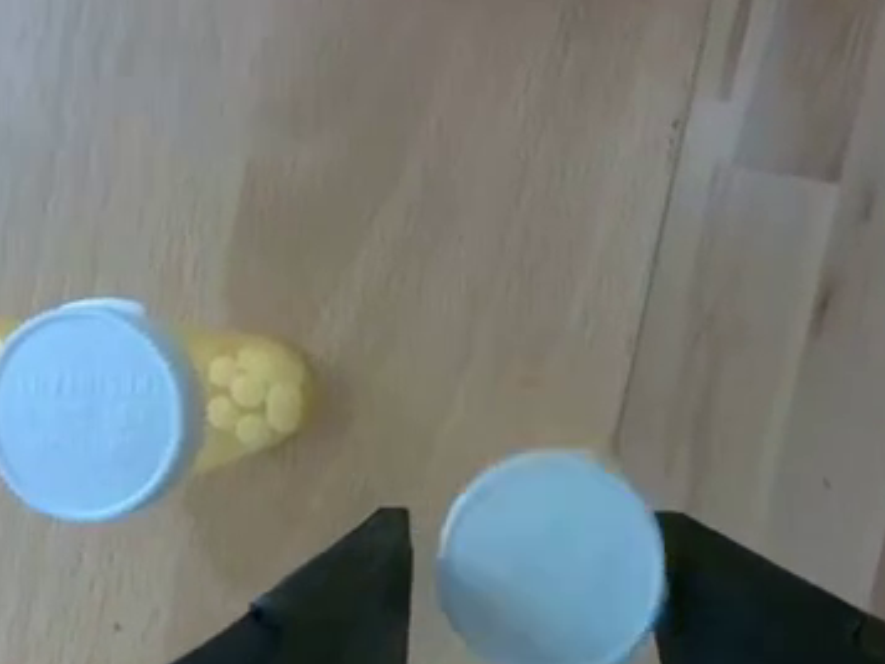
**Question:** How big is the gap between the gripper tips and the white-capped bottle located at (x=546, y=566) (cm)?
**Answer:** Estimated at 1.8 centimeters.

